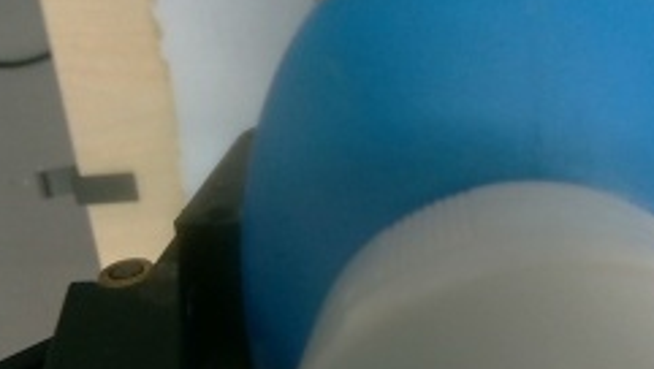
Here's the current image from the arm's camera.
### What is the distance between the camera and the surface at 153,302? [cm] Round it. Format: JSON
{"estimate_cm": 9}

### I'd like to know which is nearer the camera: the surface at 381,204 or the surface at 88,50. Format: JSON
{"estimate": "surface at 381,204"}

### Please tell me the depth of the bottle at 506,118 as seen from the camera. [cm] Round it. Format: JSON
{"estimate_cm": 8}

